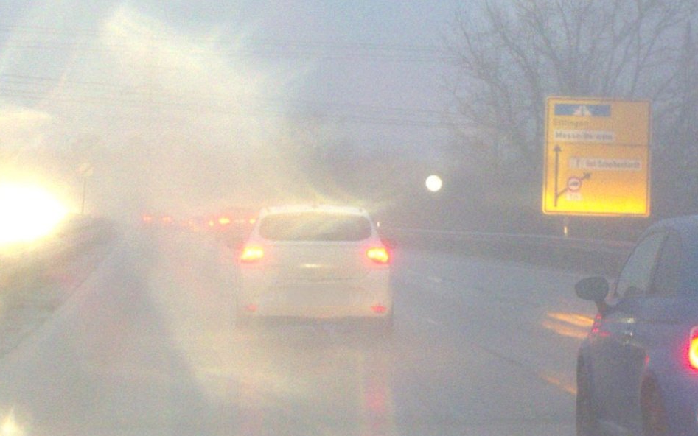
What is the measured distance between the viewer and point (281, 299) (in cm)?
2613

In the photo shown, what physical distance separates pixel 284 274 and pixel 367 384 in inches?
56.4

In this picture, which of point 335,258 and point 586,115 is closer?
point 335,258

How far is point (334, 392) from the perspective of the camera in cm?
2616

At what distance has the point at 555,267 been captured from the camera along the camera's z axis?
71208mm

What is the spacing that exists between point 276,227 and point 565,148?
45479 millimetres

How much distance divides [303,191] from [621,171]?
45.6 meters

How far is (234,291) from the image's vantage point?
25957 mm

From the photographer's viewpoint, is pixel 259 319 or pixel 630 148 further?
pixel 630 148

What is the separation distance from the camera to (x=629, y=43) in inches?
2793

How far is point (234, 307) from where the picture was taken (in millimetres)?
26279

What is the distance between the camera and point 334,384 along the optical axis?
1031 inches

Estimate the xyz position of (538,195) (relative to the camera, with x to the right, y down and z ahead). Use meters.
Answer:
(5.32, -0.62, 71.23)

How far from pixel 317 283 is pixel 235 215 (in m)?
1.11

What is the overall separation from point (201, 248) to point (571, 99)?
45.7 meters

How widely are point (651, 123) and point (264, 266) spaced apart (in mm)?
46026

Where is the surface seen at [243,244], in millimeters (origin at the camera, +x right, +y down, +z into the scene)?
(-1095, 270, 26154)

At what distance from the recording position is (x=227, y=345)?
25885 millimetres

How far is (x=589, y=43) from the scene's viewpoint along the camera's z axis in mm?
71009

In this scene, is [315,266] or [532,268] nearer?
[315,266]

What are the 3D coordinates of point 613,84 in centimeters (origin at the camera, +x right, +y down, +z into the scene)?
(741, -373, 7105)
